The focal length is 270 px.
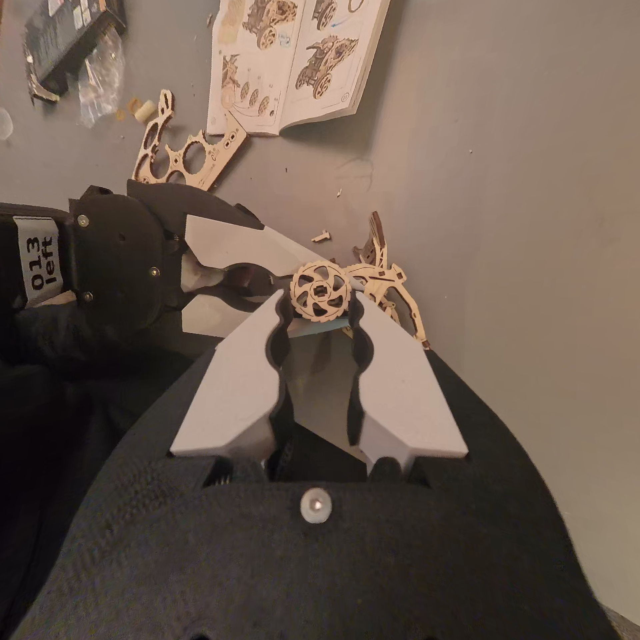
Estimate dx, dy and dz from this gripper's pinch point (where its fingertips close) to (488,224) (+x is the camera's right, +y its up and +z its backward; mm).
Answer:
(114, 50, -30)

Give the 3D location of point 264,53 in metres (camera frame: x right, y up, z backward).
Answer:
(-0.049, 0.235, -0.236)

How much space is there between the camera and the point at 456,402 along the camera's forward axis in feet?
0.245

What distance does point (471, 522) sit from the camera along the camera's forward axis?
4.7 centimetres

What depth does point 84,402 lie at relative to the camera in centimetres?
23.8

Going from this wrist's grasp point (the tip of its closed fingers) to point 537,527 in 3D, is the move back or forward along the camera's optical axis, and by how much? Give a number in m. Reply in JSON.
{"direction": "back", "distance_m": 0.102}

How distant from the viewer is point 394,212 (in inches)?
8.14

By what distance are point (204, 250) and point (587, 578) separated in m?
0.302

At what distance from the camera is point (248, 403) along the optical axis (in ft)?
0.240

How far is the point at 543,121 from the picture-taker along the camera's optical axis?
169 mm

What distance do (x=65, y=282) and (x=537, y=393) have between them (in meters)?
0.288

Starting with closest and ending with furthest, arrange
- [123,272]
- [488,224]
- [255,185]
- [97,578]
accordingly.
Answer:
[97,578]
[123,272]
[488,224]
[255,185]

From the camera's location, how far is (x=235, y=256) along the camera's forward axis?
0.144m

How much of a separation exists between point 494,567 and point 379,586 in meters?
0.019

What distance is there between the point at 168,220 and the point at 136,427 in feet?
0.371

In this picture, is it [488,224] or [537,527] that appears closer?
[537,527]

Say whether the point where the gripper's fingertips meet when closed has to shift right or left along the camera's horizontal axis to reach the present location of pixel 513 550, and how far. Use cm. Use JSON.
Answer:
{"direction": "right", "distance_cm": 3.1}

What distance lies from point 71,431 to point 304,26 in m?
0.386

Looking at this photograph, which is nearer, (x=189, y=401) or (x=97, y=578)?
(x=97, y=578)

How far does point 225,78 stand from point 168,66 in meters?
0.105

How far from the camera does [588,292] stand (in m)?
0.162

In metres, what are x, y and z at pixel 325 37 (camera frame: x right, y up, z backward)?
(0.004, 0.216, -0.206)

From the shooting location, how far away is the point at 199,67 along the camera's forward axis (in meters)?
0.282

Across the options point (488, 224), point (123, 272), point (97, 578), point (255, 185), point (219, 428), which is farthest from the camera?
point (255, 185)

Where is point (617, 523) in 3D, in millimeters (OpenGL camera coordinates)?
(175, -119, -158)

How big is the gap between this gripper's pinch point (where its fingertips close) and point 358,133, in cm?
15.3
